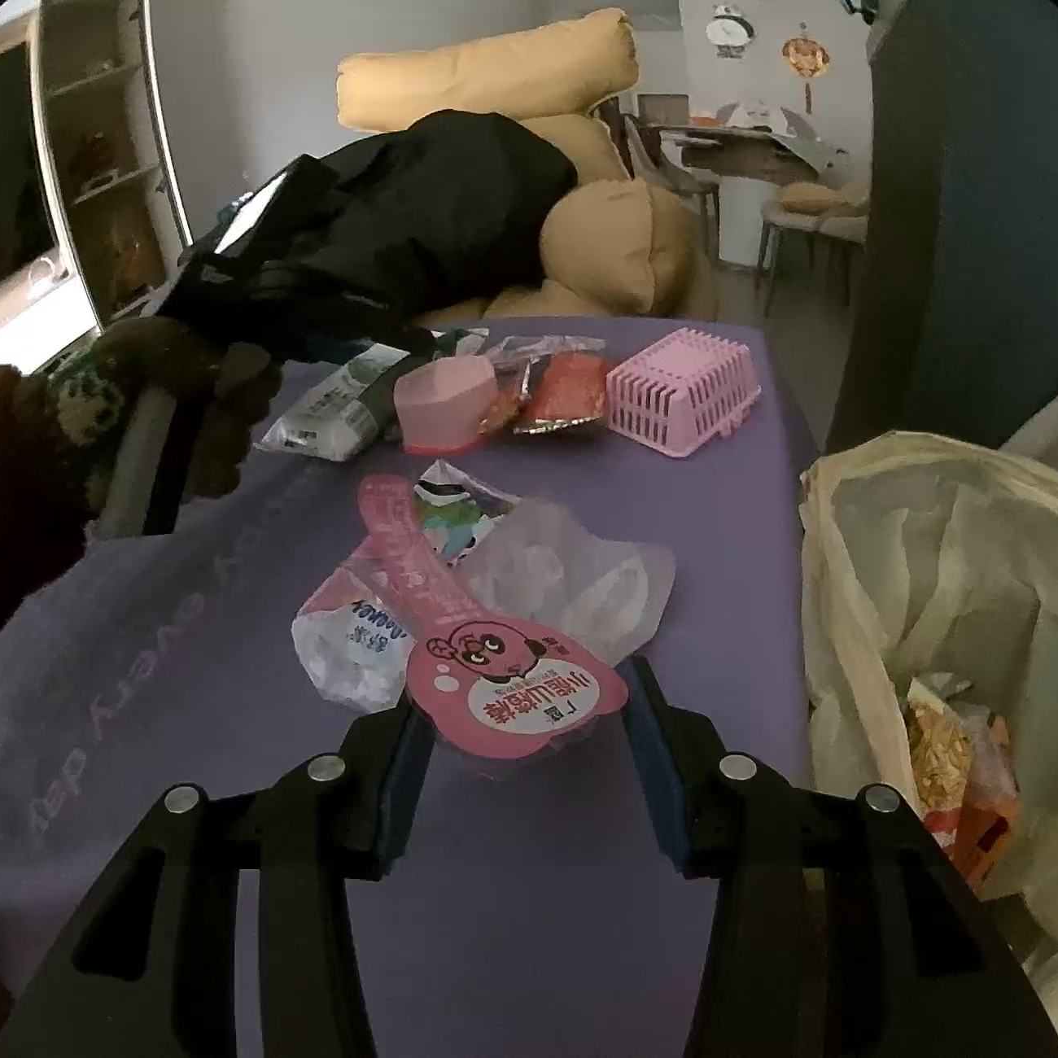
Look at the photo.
In this photo, the way the pink snack package must go, left or right, to reach the pink slotted basket at pixel (684, 390) is right.
Horizontal move in the image needed to bring the pink lid to the pink slotted basket at pixel (684, 390): right.
versus the pink snack package, the pink slotted basket at pixel (684, 390) in camera depth: farther
Distance to the camera of the pink lid, compared with the pink snack package: farther.
The way the pink snack package must go, vertically in the frame, to land at the pink lid is up.
